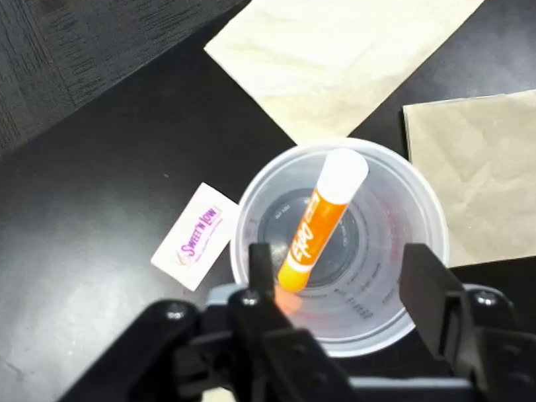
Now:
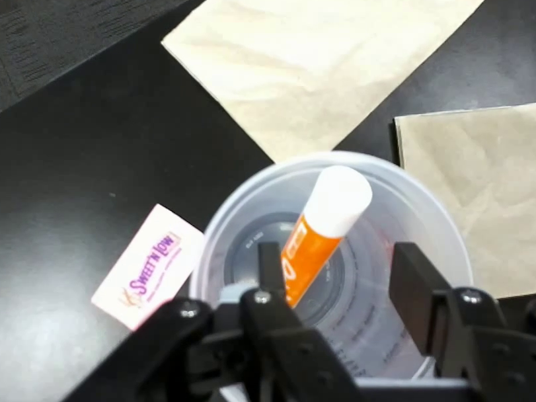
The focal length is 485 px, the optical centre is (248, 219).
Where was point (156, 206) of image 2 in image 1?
[202, 184]
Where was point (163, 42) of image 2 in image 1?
[206, 48]
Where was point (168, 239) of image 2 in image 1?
[212, 211]
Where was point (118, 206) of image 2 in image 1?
[171, 185]
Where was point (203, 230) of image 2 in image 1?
[238, 203]
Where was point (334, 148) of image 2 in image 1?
[349, 134]
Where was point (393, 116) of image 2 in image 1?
[402, 105]
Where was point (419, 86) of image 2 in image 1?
[424, 78]
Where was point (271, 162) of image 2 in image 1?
[293, 147]
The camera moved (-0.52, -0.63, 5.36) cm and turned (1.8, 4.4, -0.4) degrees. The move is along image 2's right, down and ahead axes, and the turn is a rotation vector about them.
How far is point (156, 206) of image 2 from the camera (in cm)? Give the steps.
In image 1: (202, 184)
Lens distortion: small
Corrected for the turn = (202, 184) rotated by (-1.8, -4.4, 0.4) degrees = (164, 199)
Parallax in x = 164 - 156 = 8 px, too small to triangulate
Depth by eye ≈ 25.7 cm
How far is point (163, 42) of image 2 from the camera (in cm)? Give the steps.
In image 1: (206, 48)
Lens distortion: small
Corrected for the turn = (206, 48) rotated by (-1.8, -4.4, 0.4) degrees = (170, 63)
Parallax in y = 63 - 42 = 21 px
Pixels from centre = 63 - 219 = -156 px
Depth = (focal length · move down - pixels from centre · move ahead) / parallax = (485 · (-0.63) - (-156) · 5.36) / 21 = (-305.55 - (-836.16)) / 21 = 530.61 / 21 = 25.3 cm
